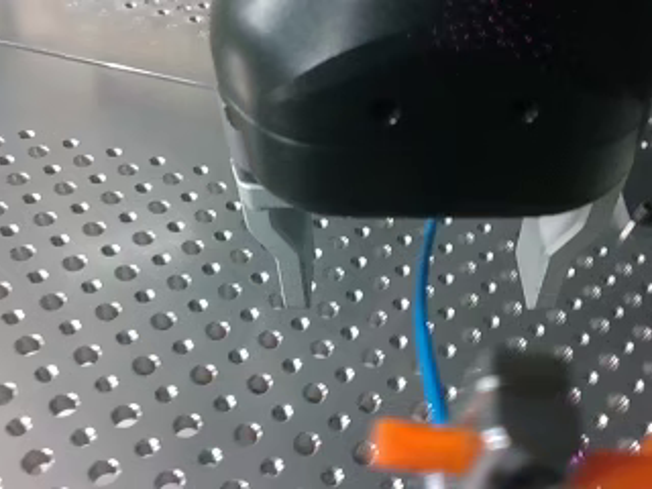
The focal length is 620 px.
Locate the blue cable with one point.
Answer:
(424, 327)

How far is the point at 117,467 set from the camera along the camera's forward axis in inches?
7.79

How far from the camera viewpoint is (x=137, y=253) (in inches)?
10.21

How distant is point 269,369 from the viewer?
229mm

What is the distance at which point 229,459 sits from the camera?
8.01 inches

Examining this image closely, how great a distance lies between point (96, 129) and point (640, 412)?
27.5 centimetres

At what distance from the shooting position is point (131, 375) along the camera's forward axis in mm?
220

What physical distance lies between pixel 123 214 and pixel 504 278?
0.171 metres

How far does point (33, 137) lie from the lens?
30.0 centimetres

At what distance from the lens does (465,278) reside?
27.5cm

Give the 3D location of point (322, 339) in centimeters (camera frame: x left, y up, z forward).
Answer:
(0.1, -3.7, 24.1)

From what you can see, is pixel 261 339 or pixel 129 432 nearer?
pixel 129 432

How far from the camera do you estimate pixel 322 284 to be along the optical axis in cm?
26.1

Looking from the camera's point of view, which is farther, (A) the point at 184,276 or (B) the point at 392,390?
(A) the point at 184,276

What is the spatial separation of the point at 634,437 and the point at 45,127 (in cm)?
29.2

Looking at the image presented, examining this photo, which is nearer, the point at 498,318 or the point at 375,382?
the point at 375,382

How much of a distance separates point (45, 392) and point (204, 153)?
0.139 m

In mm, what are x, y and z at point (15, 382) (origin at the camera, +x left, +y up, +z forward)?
(103, -46, 213)

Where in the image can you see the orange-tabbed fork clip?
[445,447]
